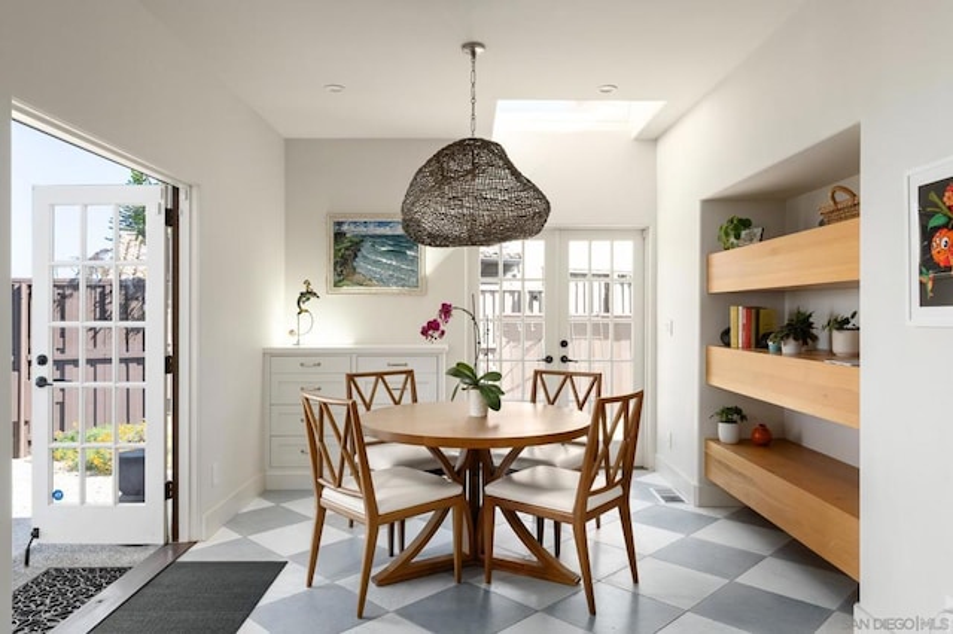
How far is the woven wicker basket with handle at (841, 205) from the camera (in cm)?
282.6
